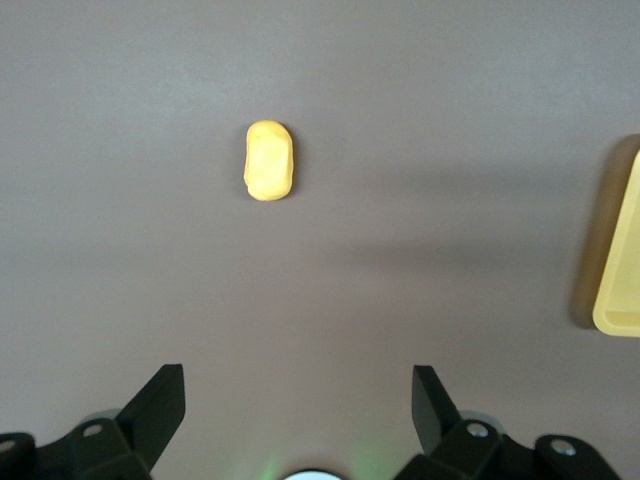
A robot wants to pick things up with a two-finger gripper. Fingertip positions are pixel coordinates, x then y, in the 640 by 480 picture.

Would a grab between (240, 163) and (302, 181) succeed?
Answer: Yes

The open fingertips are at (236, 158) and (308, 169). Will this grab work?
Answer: Yes

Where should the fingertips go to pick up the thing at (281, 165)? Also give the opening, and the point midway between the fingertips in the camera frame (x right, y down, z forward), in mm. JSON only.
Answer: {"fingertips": [[241, 157], [303, 165]], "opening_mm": 75, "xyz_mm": [-60, -99, 463]}

